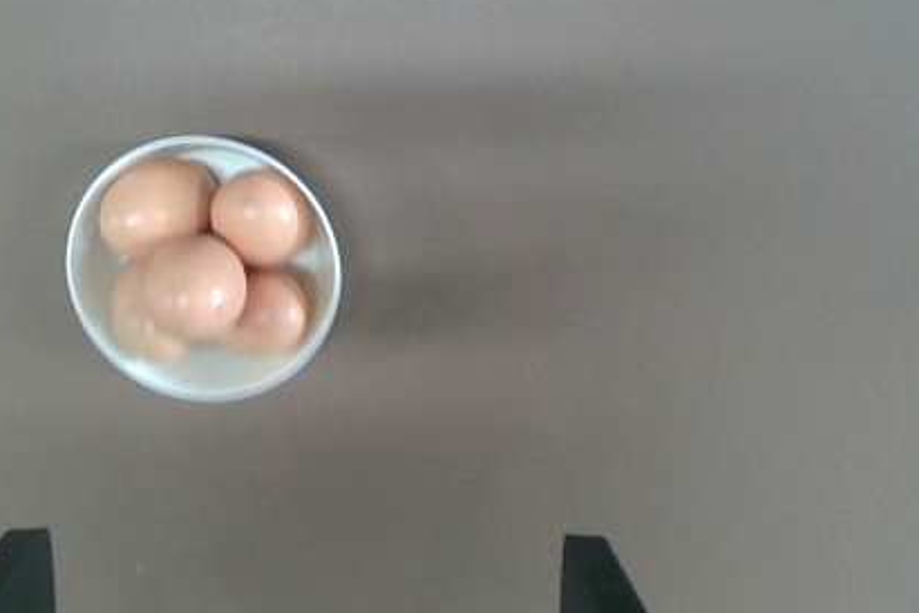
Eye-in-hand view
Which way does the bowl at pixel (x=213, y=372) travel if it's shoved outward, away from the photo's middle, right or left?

left

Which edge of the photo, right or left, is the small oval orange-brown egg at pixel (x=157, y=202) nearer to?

left

